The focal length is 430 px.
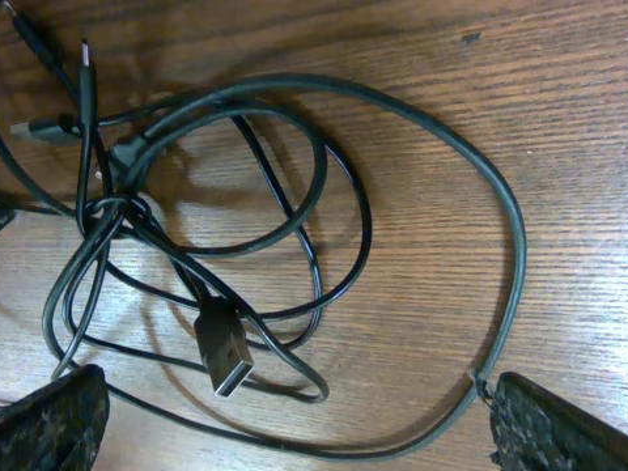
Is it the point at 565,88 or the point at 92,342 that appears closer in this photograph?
the point at 565,88

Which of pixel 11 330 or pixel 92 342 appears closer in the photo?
pixel 92 342

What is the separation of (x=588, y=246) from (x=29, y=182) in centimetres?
22.9

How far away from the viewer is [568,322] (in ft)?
0.468

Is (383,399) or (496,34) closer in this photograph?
(496,34)

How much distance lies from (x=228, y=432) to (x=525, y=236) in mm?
176

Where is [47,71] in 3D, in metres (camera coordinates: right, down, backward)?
(-0.112, -0.069, -0.173)

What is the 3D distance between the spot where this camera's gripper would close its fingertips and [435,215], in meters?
0.077

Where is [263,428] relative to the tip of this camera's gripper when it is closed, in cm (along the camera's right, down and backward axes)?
(-2.3, 6.3, -11.9)

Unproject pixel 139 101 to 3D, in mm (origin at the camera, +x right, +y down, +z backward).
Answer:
(-69, -53, -164)

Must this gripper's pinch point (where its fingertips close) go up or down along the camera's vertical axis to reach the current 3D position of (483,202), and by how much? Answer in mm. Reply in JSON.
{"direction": "up", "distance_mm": 45}

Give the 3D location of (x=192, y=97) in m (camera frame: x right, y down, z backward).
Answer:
(-0.044, -0.050, -0.153)

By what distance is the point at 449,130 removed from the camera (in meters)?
0.131

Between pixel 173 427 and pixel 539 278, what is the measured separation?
0.206 m

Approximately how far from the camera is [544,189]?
0.425ft

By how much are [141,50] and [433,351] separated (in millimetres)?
158

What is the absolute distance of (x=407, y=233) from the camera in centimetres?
14.9

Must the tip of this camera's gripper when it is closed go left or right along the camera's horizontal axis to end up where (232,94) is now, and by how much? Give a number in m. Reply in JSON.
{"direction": "left", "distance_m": 0.026}

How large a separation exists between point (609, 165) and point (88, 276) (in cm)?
22.3

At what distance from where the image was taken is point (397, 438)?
0.614ft

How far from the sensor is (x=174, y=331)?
0.208 meters

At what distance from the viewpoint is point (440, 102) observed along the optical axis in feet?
0.426

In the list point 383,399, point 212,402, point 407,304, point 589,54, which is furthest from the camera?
point 212,402

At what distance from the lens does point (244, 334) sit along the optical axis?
0.162 metres

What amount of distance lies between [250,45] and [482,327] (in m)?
0.128

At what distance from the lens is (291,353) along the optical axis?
0.175m

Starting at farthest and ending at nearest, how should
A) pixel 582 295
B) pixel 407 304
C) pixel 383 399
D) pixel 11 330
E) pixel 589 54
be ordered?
pixel 11 330 → pixel 383 399 → pixel 407 304 → pixel 582 295 → pixel 589 54
